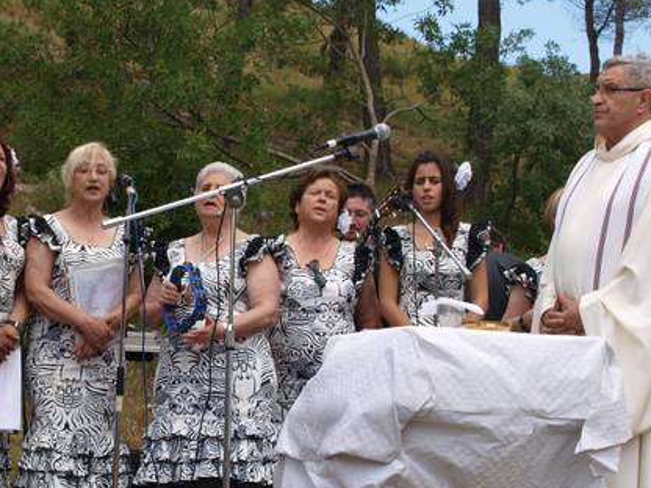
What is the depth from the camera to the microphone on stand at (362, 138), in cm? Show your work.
Edges: (325, 144), (391, 130)
Physical size across the view ≈ 22.8 cm
Size in pixels = sqrt((391 - 325)^2 + (144 - 130)^2) = 67 px
Focal length ≈ 1490 px
Depth = focal length * physical size / size in pixels = 1490 * 22.8 / 67 = 507.0 cm
